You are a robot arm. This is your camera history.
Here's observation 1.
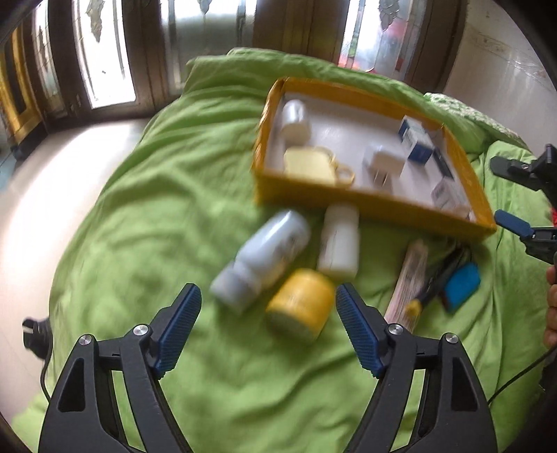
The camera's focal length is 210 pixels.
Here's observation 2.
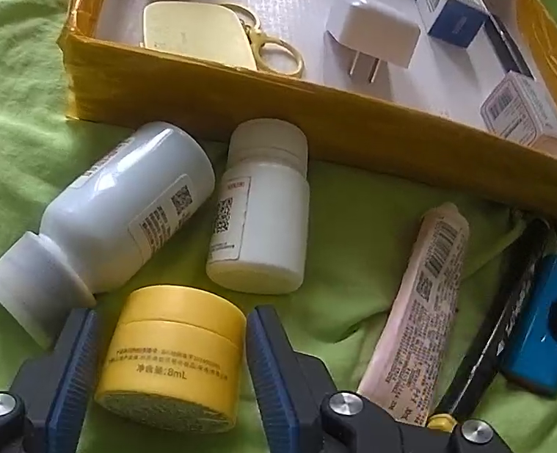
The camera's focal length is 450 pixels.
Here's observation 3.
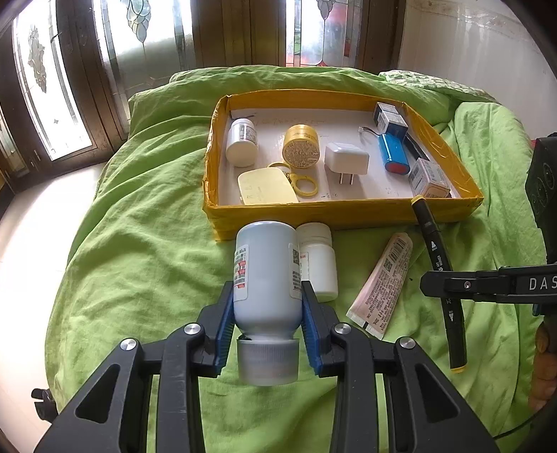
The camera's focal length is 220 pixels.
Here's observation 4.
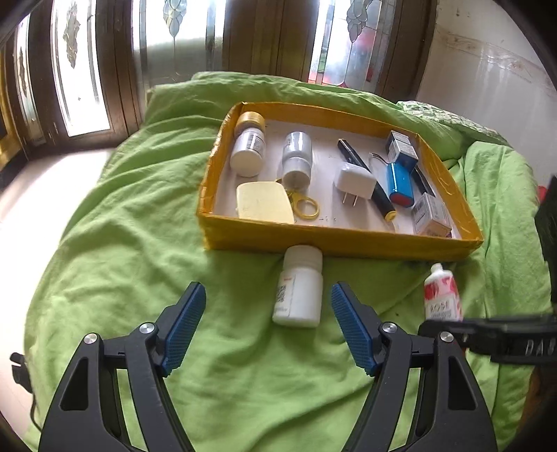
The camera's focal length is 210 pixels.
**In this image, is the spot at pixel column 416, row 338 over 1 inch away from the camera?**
yes

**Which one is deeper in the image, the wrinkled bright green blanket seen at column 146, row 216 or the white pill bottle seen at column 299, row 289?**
It's the wrinkled bright green blanket.

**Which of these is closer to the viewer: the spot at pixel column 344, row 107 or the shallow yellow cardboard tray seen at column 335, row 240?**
The shallow yellow cardboard tray seen at column 335, row 240 is closer to the camera.

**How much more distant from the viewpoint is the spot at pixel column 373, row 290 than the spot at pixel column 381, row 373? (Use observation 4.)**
About 4.4 inches.

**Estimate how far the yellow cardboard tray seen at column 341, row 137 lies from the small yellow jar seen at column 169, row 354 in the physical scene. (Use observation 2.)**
About 4.4 inches, straight-line.

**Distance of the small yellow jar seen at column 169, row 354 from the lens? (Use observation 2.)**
3.6 inches, roughly.

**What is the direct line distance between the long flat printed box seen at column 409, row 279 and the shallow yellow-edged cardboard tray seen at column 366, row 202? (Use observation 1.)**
approx 3.2 inches

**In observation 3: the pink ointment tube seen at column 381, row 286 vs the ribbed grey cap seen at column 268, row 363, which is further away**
The pink ointment tube is the more distant one.

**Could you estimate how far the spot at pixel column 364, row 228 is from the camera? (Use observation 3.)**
Depth: 7.5 inches.

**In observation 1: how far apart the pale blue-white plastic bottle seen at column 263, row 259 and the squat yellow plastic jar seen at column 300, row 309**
approx 1.6 inches

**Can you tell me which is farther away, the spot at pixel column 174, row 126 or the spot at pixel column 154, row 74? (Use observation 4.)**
I'd go with the spot at pixel column 154, row 74.

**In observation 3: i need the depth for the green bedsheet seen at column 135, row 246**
Close to 6.1 inches.

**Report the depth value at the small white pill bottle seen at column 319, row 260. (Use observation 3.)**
Roughly 6.0 inches from the viewpoint.

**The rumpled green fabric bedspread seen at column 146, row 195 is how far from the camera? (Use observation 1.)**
6.9 inches.

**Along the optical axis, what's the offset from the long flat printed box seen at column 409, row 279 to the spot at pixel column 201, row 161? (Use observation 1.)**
The spot at pixel column 201, row 161 is 1.6 inches farther back.

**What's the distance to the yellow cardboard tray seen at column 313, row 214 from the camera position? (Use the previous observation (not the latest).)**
6.4 inches.

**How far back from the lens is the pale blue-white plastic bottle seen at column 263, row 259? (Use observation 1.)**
It's about 5.5 inches away.

